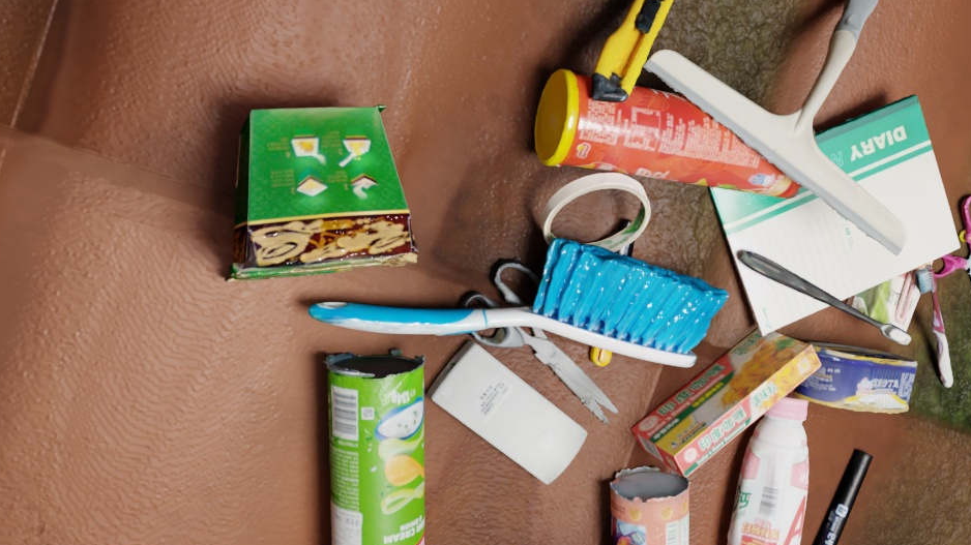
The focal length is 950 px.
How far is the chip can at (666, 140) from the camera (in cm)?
74.2
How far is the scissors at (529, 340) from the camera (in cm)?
76.9
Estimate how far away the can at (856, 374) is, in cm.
87.4
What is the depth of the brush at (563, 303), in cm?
71.9
